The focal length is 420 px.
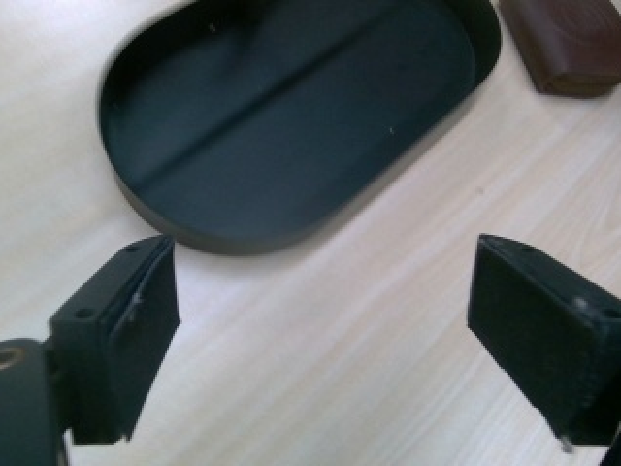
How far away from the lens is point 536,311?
0.257 ft

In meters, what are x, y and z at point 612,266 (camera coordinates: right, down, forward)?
(0.201, 0.023, 0.294)

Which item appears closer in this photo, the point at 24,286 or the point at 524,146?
the point at 24,286

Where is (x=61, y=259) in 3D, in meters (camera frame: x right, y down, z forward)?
(-0.127, 0.013, 0.205)

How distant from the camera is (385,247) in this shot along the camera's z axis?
25.5 centimetres

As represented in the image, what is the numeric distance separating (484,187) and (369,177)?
8.2 centimetres

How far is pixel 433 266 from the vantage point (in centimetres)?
25.9

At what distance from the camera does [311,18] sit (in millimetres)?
306

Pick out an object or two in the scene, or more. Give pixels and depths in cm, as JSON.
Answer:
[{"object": "tray", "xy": [297, 107], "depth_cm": 27.6}, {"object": "pouch", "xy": [571, 39], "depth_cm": 32.7}]

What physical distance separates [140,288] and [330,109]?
23.1 cm

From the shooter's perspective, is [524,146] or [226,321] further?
[524,146]

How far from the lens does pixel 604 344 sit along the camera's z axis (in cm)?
6.6

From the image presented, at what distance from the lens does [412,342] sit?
0.24 metres

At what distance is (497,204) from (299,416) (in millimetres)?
187

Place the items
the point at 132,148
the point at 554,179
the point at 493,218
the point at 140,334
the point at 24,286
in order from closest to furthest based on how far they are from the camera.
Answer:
the point at 140,334 < the point at 24,286 < the point at 132,148 < the point at 493,218 < the point at 554,179

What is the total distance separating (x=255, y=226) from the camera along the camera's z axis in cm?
24.1

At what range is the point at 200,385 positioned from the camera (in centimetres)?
20.3

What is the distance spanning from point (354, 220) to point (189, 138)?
111 millimetres
